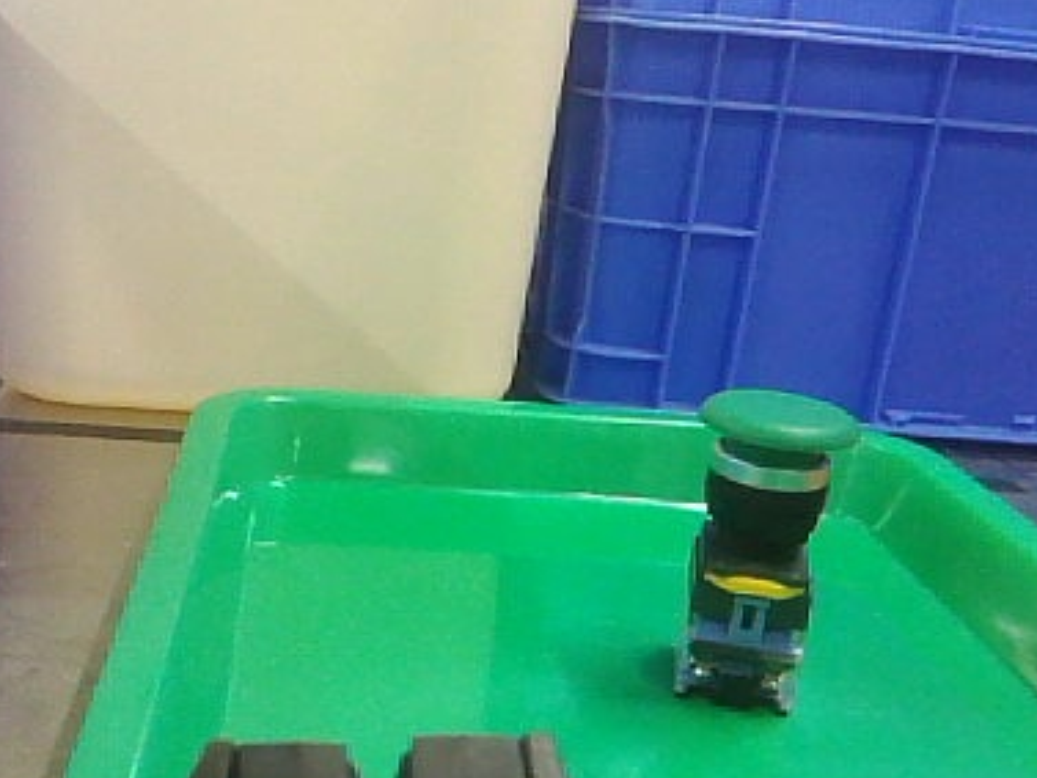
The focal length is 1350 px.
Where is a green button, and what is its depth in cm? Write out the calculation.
Position in the image: (777, 421)
Endpoints: (700, 412), (856, 428)
Size in pixels = √((856 - 700)² + (428 - 412)²) = 157 px
True size ≈ 3.7 cm
Distance from the camera = focal length × true size / size in pixels = 1350 × 3.7 / 157 = 31.8 cm
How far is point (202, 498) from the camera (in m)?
0.377
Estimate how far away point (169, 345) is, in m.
0.533
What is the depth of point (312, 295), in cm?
52.7
